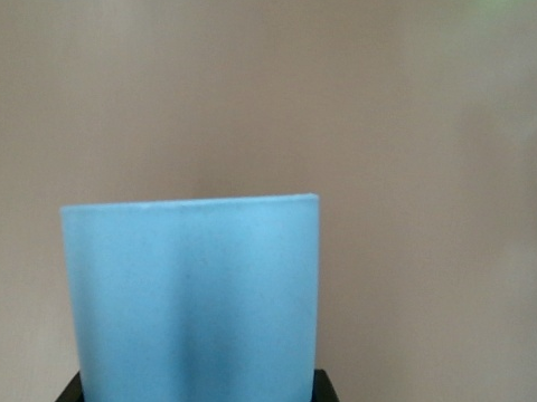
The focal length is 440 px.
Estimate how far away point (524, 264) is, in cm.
53.6
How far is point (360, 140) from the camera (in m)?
0.532
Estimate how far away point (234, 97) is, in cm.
51.0
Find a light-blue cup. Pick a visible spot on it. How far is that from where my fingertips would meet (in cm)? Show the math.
Where the fingertips would meet: at (203, 385), depth ≈ 16.4 cm
Light-blue cup: at (194, 292), depth ≈ 10.4 cm
Forward = object depth − fingertip depth = 10.4 − 16.4 = -6.0 cm
Right of the fingertips ≈ 0.2 cm
Down from the fingertips ≈ -4.5 cm
Straight-line distance = √(forward² + right² + down²) = √((-6.0)² + 0.2² + (-4.5)²) = 7.5 cm
